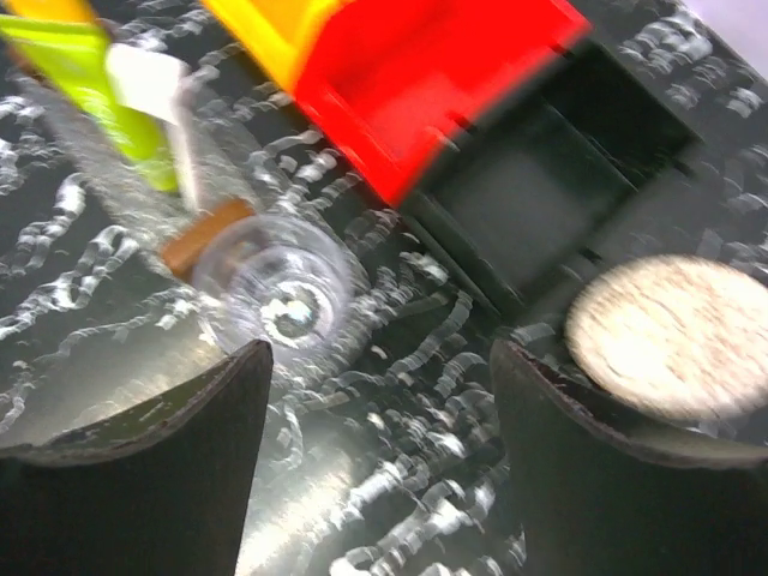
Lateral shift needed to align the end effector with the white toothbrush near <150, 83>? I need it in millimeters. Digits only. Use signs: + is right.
-88
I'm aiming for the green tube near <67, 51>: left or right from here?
left
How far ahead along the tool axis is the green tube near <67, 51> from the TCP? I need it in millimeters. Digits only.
144
